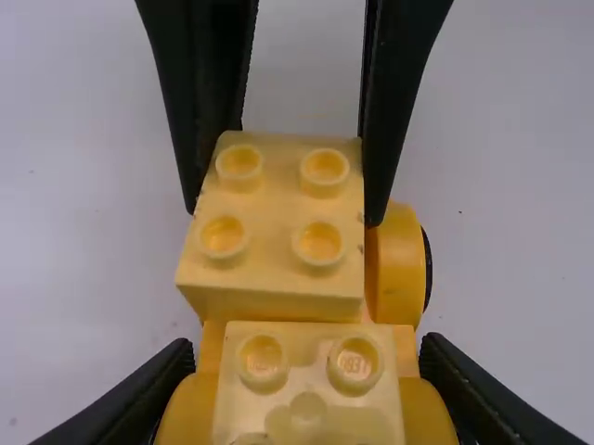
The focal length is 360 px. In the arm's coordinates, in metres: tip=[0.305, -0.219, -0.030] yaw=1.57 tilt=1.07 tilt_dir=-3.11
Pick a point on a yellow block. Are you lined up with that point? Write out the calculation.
Yellow block: pixel (311, 372)
Going straight down, the gripper lands at: (306, 357)
Gap right in the image: about 0.003 m
Gap up in the image: about -0.011 m
Image right, in the arm's axes = (cos(yaw), sin(yaw)) = (cos(1.57), sin(1.57)) = (0.001, 1.000)
Image up, in the arm's axes = (-sin(yaw), cos(yaw)) = (-1.000, 0.001)
Move = gap right * image right + gap up * image up = 0.003 * (0.001, 1.000) + (-0.011) * (-1.000, 0.001) = (0.011, 0.003) m
Goal = tip + move = (0.305, -0.219) + (0.011, 0.003) = (0.316, -0.216) m
Distance to move = sqrt(0.011^2 + 0.003^2) = 0.011 m
Lined up (within 0.02 m)? 0.011 < 0.02, so yes
